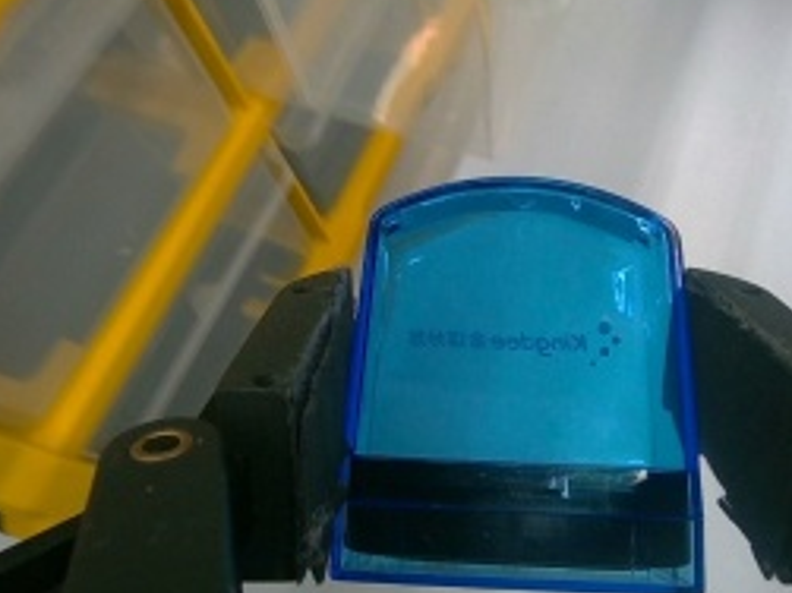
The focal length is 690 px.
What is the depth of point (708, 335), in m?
0.089
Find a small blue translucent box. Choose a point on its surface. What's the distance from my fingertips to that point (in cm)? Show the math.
Where the fingertips would meet: pixel (516, 323), depth ≈ 11.4 cm
Small blue translucent box: pixel (525, 458), depth ≈ 8.1 cm
Forward = object depth - fingertip depth = 8.1 - 11.4 = -3.3 cm
Right of the fingertips ≈ -0.2 cm
Down from the fingertips ≈ 1.4 cm
Straight-line distance = √(forward² + right² + down²) = √((-3.3)² + (-0.2)² + 1.4²) = 3.6 cm
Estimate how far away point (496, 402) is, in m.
0.085
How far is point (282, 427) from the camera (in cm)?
6.9
